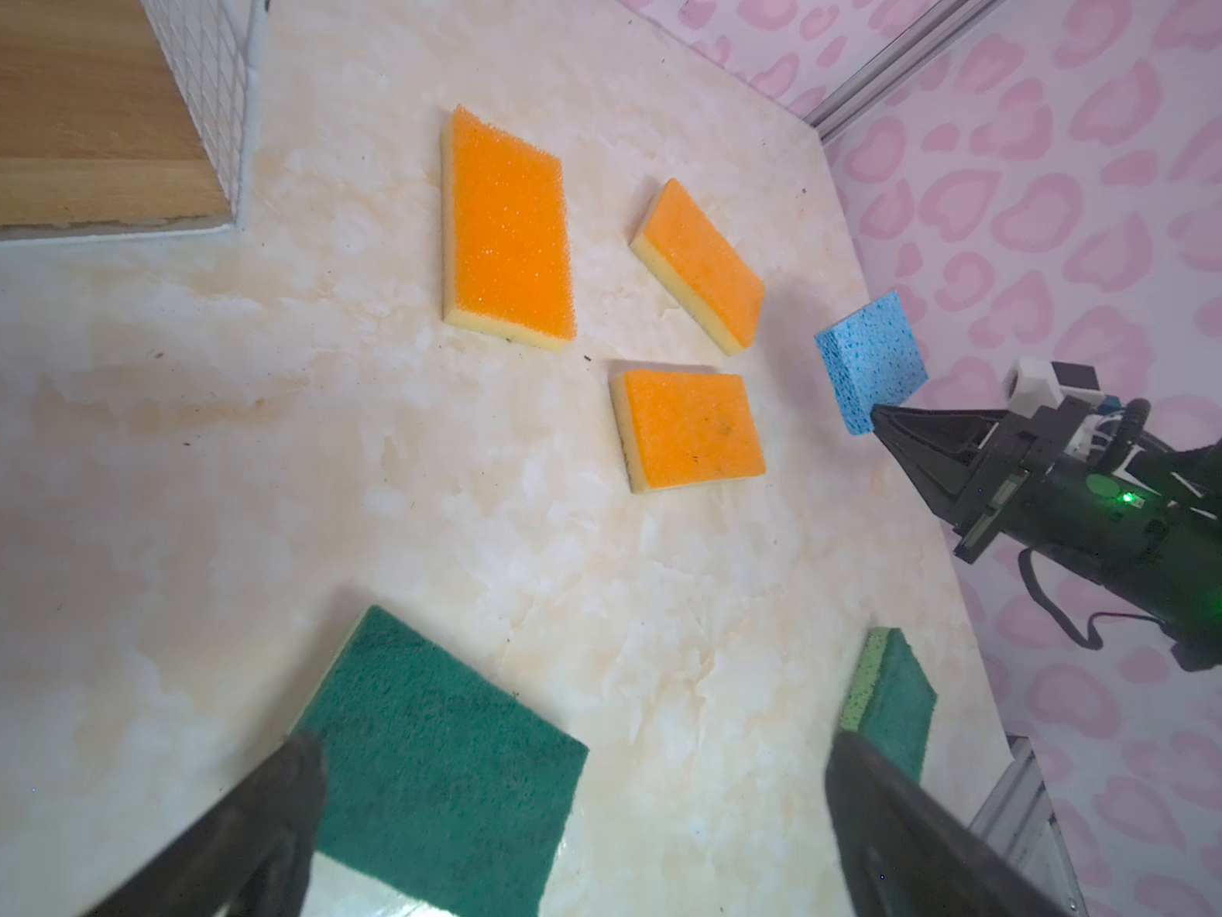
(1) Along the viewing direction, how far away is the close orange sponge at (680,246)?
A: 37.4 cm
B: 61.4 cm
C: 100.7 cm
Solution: A: 37.4 cm
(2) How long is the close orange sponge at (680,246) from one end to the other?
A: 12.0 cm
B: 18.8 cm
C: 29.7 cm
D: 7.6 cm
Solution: A: 12.0 cm
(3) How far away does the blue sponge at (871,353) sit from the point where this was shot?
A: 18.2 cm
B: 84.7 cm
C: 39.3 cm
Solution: C: 39.3 cm
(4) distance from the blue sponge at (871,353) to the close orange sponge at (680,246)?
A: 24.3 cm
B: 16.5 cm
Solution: B: 16.5 cm
